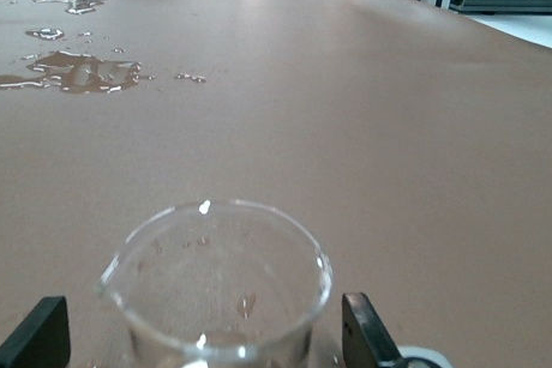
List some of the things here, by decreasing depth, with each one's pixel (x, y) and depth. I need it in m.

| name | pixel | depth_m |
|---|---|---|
| water puddle | [47, 34] | 0.523 |
| water puddle | [245, 307] | 0.174 |

